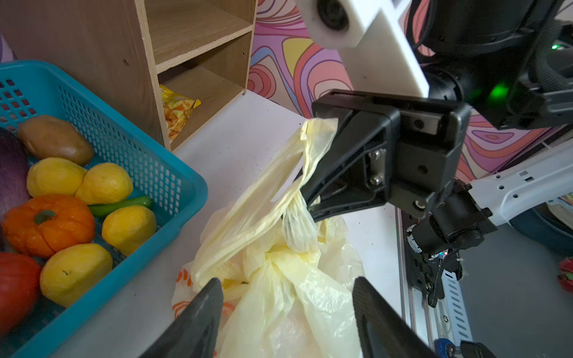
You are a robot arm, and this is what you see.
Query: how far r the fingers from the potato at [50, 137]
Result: 402 mm
